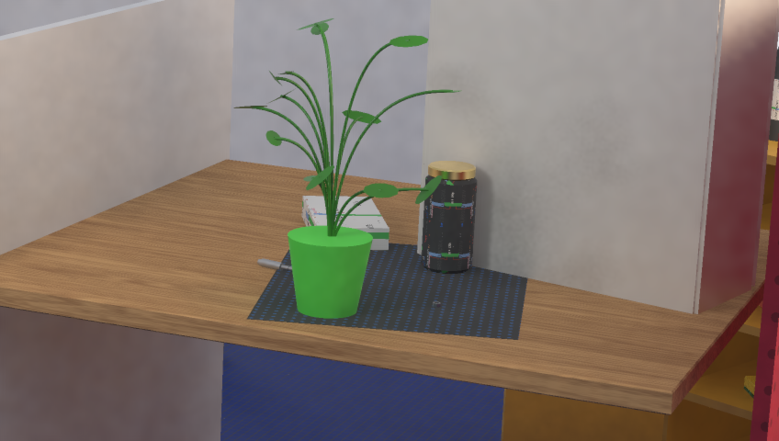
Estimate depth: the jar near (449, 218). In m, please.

2.98 m

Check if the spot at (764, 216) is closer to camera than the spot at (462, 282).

no

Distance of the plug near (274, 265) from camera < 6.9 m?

yes

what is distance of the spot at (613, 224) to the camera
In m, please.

2.91 m

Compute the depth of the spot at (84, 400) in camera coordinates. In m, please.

3.29 m

